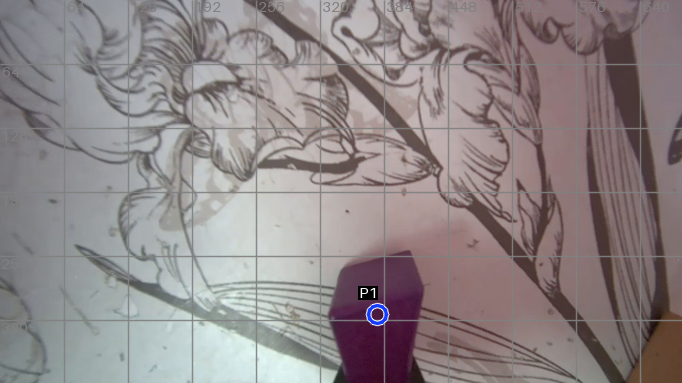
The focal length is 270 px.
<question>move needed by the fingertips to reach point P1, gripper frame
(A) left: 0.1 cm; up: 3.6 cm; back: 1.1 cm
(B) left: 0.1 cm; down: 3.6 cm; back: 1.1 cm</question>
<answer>A</answer>
